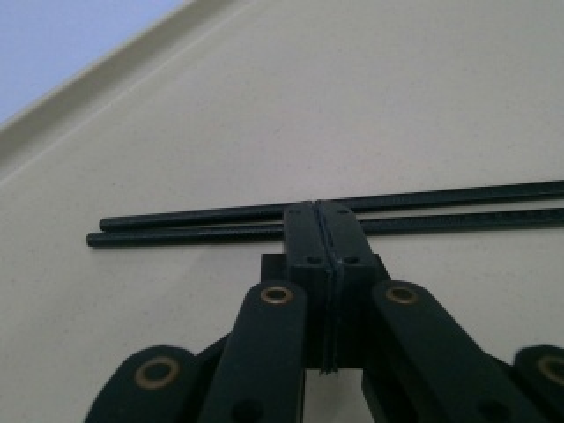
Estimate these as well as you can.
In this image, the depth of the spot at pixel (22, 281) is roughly 11.7 cm.
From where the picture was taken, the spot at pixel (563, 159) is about 13.6 cm away.
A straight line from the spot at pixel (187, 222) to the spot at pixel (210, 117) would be 4.5 cm long.
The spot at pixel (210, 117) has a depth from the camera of 14.5 cm.
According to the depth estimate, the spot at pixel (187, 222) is 12.5 cm from the camera.
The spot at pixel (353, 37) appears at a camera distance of 16.4 cm.
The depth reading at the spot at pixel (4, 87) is 15.6 cm.
